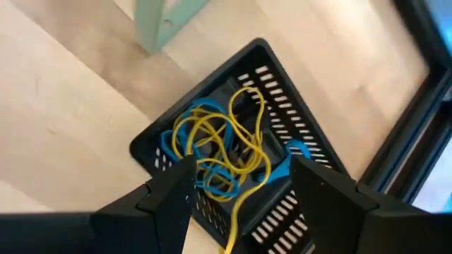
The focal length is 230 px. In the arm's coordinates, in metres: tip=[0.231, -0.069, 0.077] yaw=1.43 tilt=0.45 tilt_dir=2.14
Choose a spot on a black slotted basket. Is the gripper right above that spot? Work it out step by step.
Black slotted basket: pixel (233, 134)
Where the gripper would land: (202, 141)
Gap right in the picture ~ 0.026 m
Gap up in the picture ~ 0.006 m
Picture right, in the arm's axes = (cos(yaw), sin(yaw)) = (cos(1.43), sin(1.43)) = (0.140, 0.990)
Picture up, in the arm's axes = (-sin(yaw), cos(yaw)) = (-0.990, 0.140)
Move = gap right * picture right + gap up * picture up = 0.026 * (0.140, 0.990) + 0.006 * (-0.990, 0.140) = (-0.002, 0.027) m
Goal = tip + move = (0.231, -0.069) + (-0.002, 0.027) = (0.229, -0.042) m
Distance to move = sqrt((-0.002)**2 + 0.027**2) = 0.027 m
Lined up (within 0.02 m)? 0.027 >= 0.02, so no
